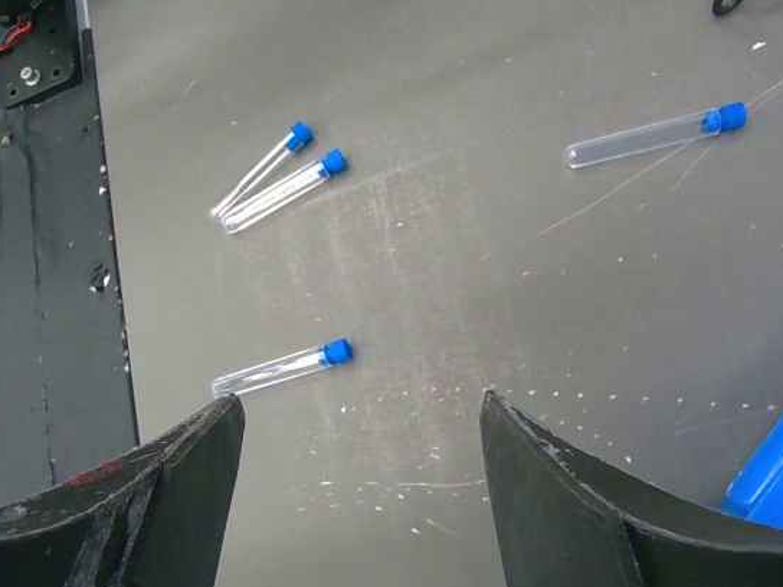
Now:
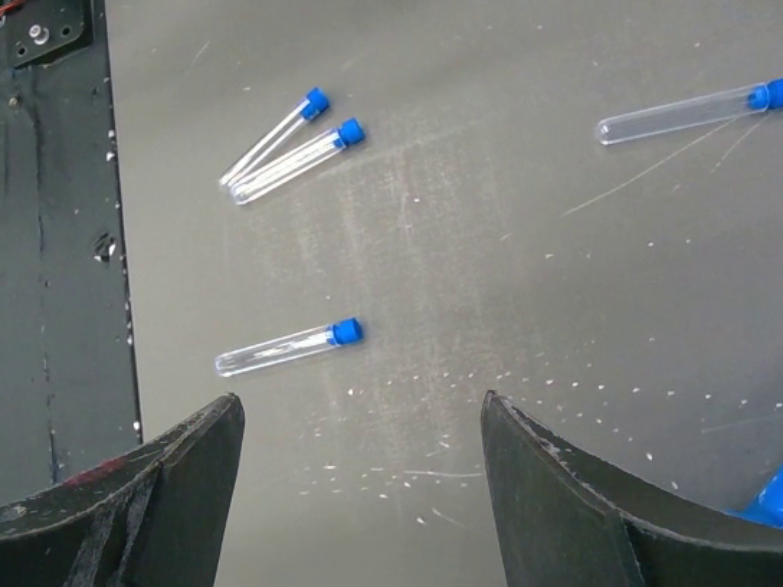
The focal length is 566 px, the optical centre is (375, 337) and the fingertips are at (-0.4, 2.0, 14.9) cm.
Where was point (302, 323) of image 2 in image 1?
[295, 345]
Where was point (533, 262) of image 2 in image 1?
[512, 280]
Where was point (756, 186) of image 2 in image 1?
[714, 202]
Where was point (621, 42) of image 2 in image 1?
[584, 73]
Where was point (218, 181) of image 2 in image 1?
[208, 212]
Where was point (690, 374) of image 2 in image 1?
[662, 380]
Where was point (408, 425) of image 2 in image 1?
[399, 439]
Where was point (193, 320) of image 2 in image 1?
[188, 346]
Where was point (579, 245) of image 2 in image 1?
[554, 262]
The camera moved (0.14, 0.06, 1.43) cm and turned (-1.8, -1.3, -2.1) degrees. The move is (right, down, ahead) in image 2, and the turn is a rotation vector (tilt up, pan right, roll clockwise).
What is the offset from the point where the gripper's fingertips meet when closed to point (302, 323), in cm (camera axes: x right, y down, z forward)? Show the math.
Match in image 1: (295, 345)
Lens distortion: small
Corrected for the turn = (295, 345) rotated by (1.8, 1.3, 2.1) degrees = (308, 325)
Parallax in x = 308 - 302 = 6 px, too small to triangulate
Depth by eye ≈ 31.9 cm
Right of the camera = (x - centre x) · depth / focal length = (302 - 375) · 31.9 / 566 = -4.1 cm
Down from the camera = (y - centre y) · depth / focal length = (323 - 337) · 31.9 / 566 = -0.8 cm
Offset = (right, down, depth) - fingertips = (-4.1, -0.8, 31.9) - (-0.4, 2.0, 14.9) = (-3.7, -2.8, 17.0) cm
Is that point where the fingertips would close? no
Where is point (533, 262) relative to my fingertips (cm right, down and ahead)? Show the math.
Match in image 1: (512, 280)
Lens distortion: small
Corrected for the turn = (512, 280) rotated by (1.8, 1.3, 2.1) degrees = (529, 267)
Parallax in y = 267 - 262 = 5 px, too small to triangulate
Depth by eye ≈ 28.8 cm
Right of the camera = (x - centre x) · depth / focal length = (533 - 375) · 28.8 / 566 = 8.0 cm
Down from the camera = (y - centre y) · depth / focal length = (262 - 337) · 28.8 / 566 = -3.8 cm
Offset = (right, down, depth) - fingertips = (8.0, -3.8, 28.8) - (-0.4, 2.0, 14.9) = (8.4, -5.8, 13.9) cm
Is that point where the fingertips would close? no
